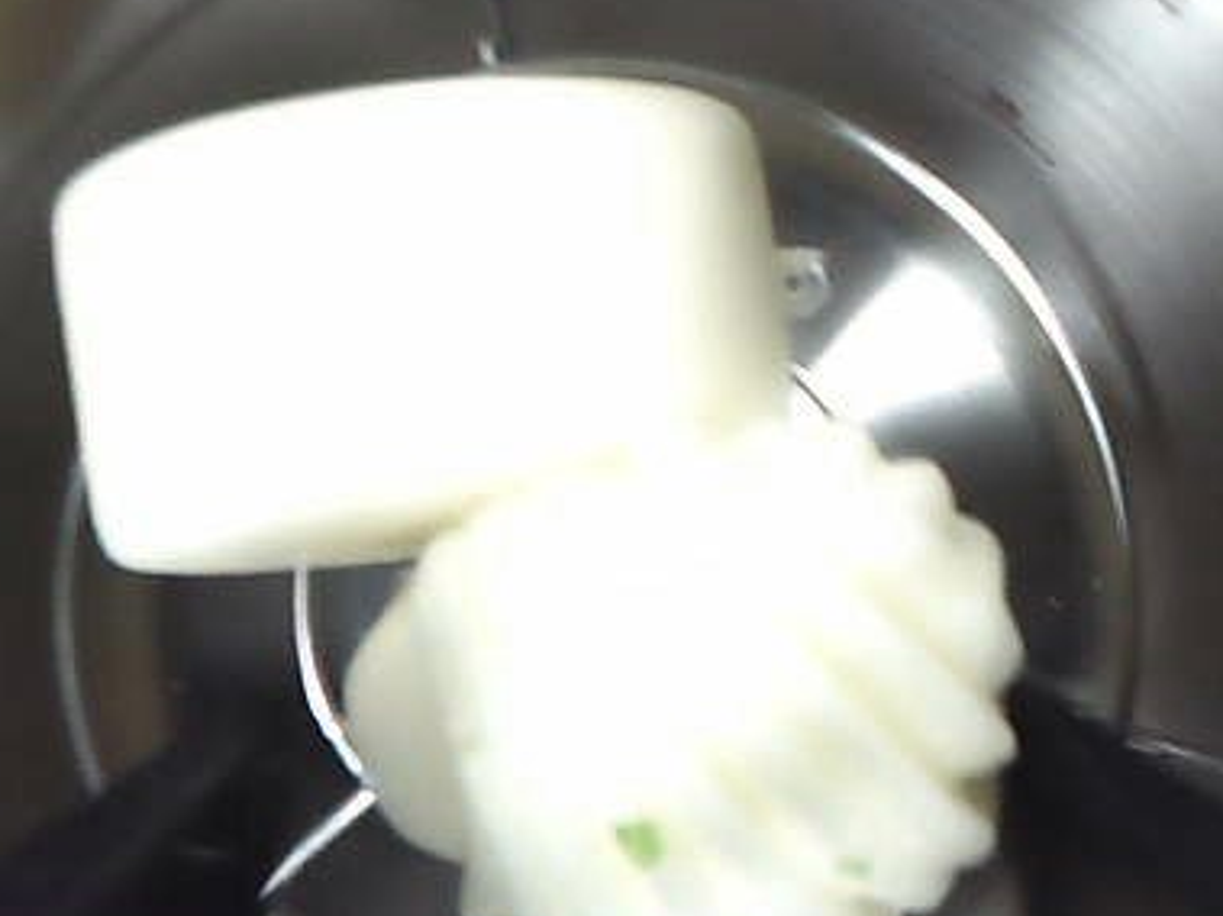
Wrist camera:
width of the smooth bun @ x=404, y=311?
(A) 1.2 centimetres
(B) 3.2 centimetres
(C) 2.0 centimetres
(B) 3.2 centimetres
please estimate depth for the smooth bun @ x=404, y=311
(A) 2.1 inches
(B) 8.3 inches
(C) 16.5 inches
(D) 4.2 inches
(D) 4.2 inches
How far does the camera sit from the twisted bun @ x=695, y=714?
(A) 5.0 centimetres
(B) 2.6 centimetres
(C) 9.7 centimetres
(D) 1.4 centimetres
(C) 9.7 centimetres
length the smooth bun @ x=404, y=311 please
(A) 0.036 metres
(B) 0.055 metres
(B) 0.055 metres
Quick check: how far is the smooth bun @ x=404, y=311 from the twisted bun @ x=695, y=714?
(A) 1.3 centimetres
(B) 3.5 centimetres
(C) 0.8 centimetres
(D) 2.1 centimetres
(B) 3.5 centimetres
